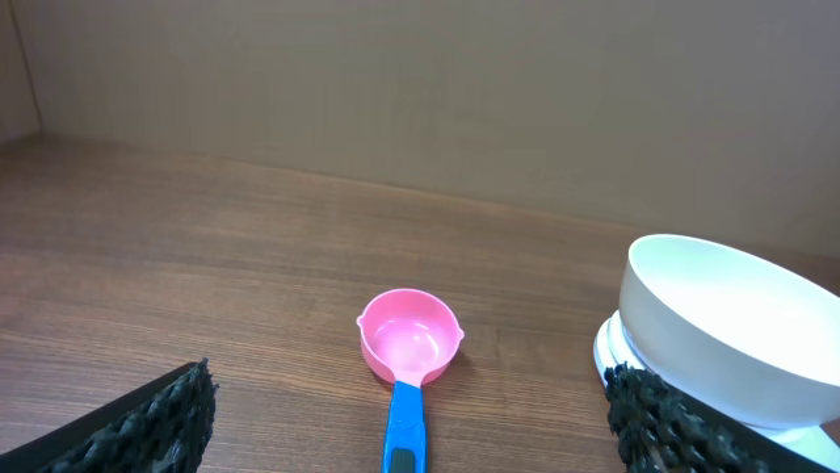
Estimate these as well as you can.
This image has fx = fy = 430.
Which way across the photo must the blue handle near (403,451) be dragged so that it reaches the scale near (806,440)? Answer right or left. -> right
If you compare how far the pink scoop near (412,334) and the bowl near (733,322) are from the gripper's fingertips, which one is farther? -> the bowl
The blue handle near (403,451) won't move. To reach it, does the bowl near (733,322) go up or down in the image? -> down
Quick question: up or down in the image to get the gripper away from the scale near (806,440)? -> up
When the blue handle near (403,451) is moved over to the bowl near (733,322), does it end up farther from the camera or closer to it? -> farther
